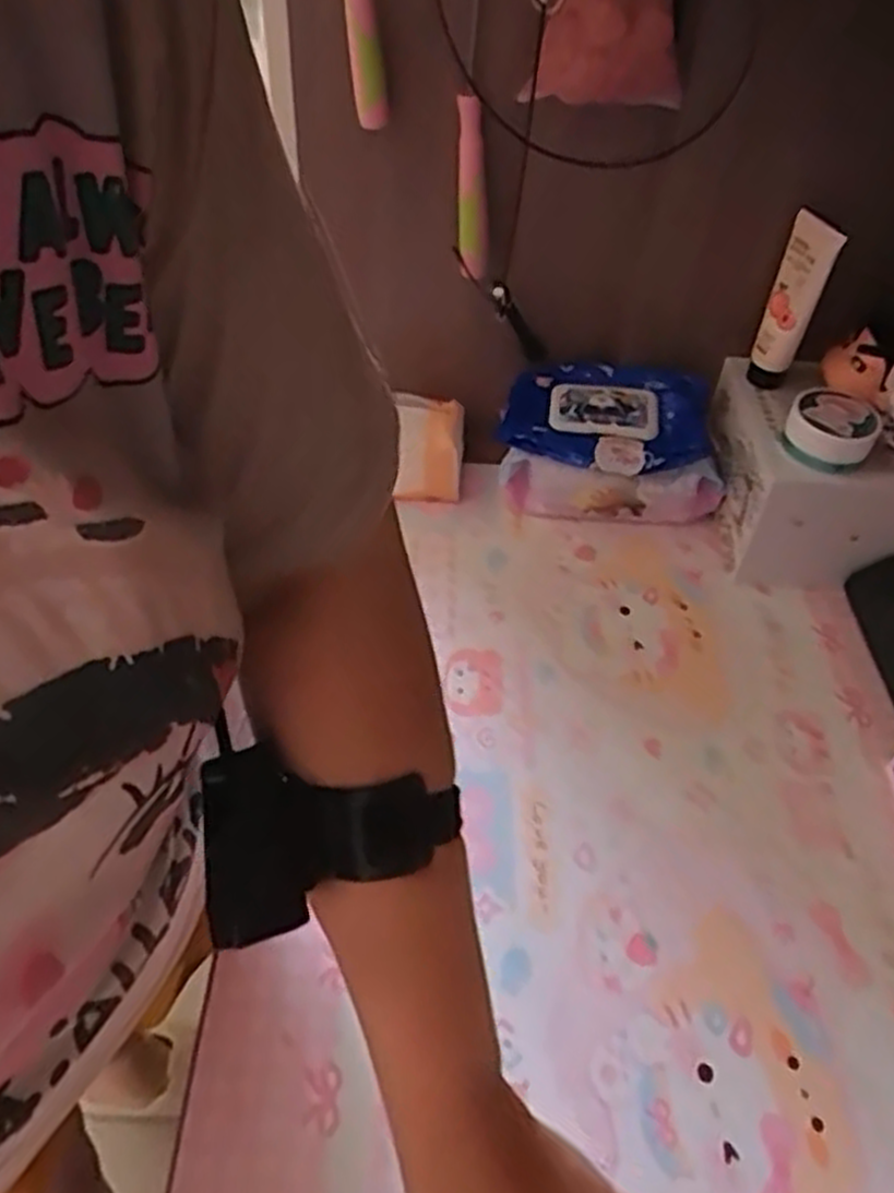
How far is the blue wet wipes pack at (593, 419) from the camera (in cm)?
79.0
